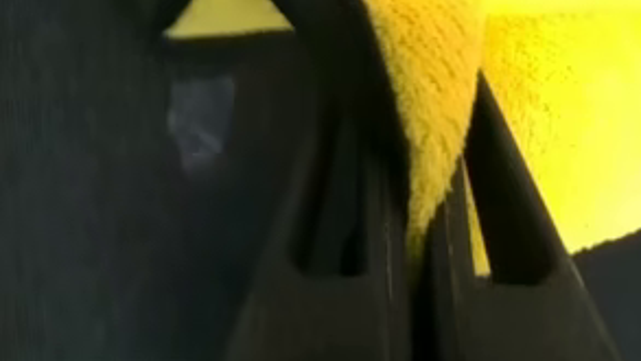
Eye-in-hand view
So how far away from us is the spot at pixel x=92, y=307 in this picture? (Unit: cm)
The camera is 20.1 cm from the spot at pixel x=92, y=307.

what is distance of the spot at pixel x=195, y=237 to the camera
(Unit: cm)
Roughly 20.7 cm from the viewpoint.

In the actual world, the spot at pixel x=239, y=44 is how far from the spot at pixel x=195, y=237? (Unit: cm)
I'd say 5.7 cm.

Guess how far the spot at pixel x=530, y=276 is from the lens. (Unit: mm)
Around 89 mm.

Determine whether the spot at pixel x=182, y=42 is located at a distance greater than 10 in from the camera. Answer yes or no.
No

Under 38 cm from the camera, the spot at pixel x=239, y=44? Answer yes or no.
Yes

